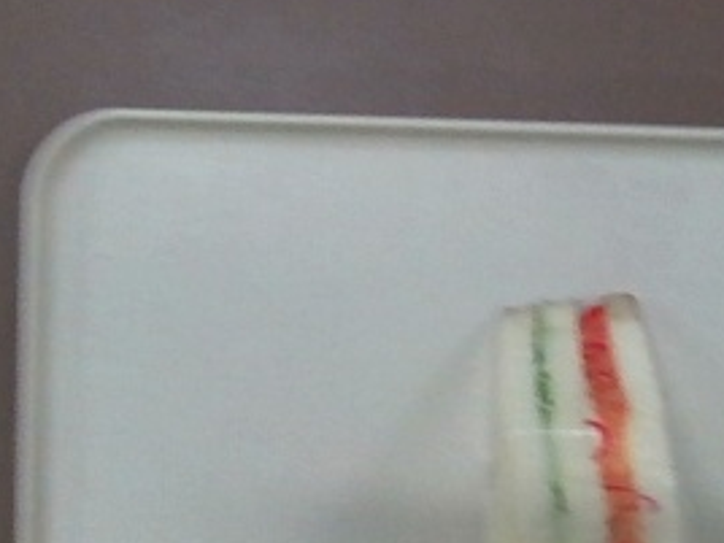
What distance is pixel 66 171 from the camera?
0.38 meters

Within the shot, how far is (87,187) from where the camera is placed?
37.9 centimetres

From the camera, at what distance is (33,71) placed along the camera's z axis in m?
0.39

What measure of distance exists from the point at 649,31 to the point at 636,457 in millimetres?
149

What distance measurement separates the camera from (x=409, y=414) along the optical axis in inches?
14.62

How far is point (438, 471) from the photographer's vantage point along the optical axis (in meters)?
0.37

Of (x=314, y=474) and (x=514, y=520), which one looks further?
(x=314, y=474)

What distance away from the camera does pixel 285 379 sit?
1.230ft

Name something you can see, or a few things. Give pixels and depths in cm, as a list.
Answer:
- tray (236, 468): 37.6 cm

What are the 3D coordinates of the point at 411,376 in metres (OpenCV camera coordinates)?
(0.018, 0.038, 0.371)

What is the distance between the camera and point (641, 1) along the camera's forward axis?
1.204ft

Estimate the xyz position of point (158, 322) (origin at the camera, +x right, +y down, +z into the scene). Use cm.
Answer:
(-7.3, 1.9, 37.8)

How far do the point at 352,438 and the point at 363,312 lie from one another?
4.6 cm

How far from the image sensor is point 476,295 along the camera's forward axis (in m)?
0.37

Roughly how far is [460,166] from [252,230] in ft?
0.25

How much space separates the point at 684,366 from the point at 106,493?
0.21 meters

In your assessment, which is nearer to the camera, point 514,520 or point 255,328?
point 514,520
